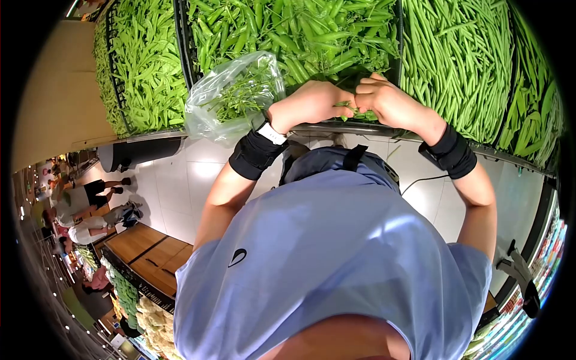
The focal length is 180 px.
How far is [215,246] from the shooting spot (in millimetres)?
229

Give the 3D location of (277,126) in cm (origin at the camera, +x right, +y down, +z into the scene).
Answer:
(-2.2, -7.7, 27.3)

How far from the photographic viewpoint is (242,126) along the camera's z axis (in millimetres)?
323

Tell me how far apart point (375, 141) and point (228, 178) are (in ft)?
3.822

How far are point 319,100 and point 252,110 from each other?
16.5cm

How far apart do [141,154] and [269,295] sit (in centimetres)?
165.5

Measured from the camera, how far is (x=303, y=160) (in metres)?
0.428

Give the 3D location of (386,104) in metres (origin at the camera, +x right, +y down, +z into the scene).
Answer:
(0.140, -0.107, 0.233)

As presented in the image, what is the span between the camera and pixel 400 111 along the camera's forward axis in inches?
9.07

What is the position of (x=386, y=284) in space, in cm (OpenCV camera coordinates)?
(9.0, 10.3, 13.6)

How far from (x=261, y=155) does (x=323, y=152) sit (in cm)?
18.4

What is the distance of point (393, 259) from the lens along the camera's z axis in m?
0.156

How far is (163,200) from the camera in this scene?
6.302 ft

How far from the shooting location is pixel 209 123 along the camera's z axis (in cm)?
30.0

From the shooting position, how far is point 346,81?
354mm

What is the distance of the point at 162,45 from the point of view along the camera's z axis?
33.6 cm

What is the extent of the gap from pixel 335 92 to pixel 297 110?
0.068 meters
